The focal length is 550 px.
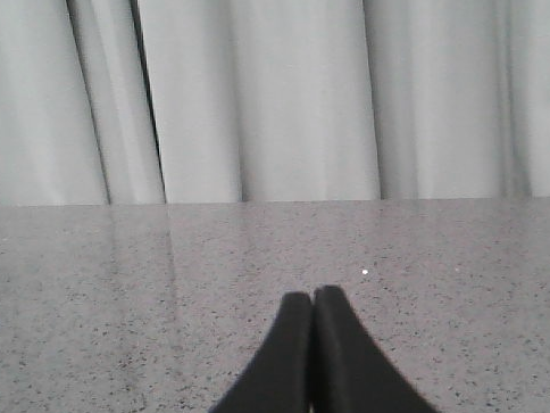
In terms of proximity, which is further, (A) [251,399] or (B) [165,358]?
(B) [165,358]

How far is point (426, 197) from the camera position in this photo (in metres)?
0.633

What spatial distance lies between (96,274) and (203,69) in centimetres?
26.9

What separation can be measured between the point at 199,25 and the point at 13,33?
231 millimetres

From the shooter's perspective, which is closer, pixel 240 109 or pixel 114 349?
pixel 114 349

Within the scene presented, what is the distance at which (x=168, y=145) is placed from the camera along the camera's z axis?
2.222 feet

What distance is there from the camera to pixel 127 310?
1.405 feet

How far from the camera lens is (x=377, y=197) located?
2.119 ft

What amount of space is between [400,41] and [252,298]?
346 mm

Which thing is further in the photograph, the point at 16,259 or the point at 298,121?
the point at 298,121

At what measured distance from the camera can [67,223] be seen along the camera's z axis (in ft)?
2.150

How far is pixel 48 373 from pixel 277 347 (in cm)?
30.7

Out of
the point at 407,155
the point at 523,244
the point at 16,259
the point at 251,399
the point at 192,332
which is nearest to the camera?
the point at 251,399

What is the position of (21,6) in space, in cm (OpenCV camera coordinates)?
(-29.4, -23.3, 66.4)

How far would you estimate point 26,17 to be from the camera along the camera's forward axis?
2.189 feet

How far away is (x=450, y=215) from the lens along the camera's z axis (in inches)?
22.53

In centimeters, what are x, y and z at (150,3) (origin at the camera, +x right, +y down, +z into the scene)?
(-13.9, -22.7, 62.9)

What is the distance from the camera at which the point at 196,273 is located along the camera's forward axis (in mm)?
482

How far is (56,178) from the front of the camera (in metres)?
0.729

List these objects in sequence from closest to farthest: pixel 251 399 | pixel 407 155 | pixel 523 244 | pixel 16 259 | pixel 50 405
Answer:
1. pixel 251 399
2. pixel 50 405
3. pixel 523 244
4. pixel 16 259
5. pixel 407 155

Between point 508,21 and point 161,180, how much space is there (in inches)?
17.51

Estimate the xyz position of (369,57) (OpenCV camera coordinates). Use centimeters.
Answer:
(10.7, -16.9, 61.8)

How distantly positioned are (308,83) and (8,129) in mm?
398
